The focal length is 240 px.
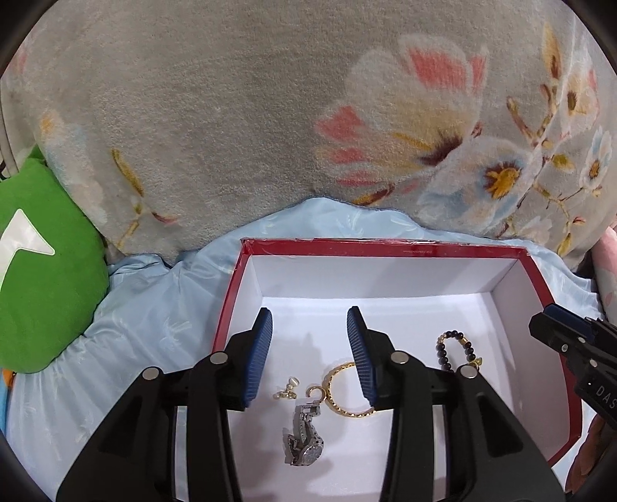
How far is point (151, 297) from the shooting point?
0.240 meters

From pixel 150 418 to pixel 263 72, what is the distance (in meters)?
0.224

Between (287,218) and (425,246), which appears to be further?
(287,218)

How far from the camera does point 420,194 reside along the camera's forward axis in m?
0.270

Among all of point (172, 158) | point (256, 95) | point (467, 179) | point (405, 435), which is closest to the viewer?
point (405, 435)

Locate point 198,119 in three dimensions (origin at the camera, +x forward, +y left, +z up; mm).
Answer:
(178, 102, 122)

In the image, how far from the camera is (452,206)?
0.282 meters

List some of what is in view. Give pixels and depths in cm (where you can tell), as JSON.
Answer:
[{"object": "small pearl earring", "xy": [286, 392], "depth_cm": 19.0}, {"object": "bead bracelet", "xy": [456, 347]}, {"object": "grey flowered blanket", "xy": [231, 115], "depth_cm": 18.2}, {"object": "gold bangle", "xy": [347, 390]}, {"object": "silver watch", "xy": [304, 440], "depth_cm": 15.4}, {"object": "green cushion", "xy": [42, 263]}]

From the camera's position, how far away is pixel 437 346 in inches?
8.48

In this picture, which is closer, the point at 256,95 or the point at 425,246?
the point at 256,95

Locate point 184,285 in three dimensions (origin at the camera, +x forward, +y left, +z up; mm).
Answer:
(256, 149, -42)

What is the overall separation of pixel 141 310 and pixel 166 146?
0.188 meters

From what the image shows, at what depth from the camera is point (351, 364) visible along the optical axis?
0.210 m

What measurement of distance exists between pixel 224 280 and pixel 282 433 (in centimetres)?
18.0

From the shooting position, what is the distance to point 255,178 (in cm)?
24.3

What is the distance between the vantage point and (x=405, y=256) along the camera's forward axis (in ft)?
0.700

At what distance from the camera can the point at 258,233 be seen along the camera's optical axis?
0.273 meters

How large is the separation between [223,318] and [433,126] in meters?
0.256
